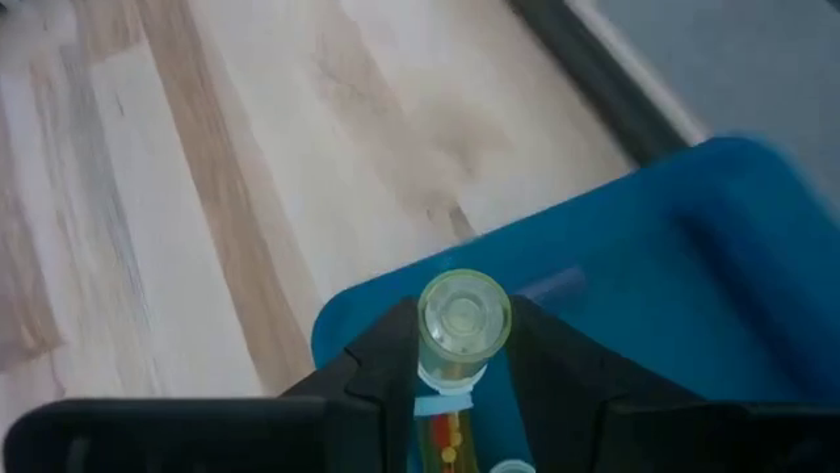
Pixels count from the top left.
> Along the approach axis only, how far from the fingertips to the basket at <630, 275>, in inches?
3.7 in
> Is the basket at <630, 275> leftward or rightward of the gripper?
right
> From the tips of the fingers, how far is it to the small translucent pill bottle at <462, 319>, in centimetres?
1.3 cm
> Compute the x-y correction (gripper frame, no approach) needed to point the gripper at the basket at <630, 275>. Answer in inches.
right 3.6 in and down 1.4 in
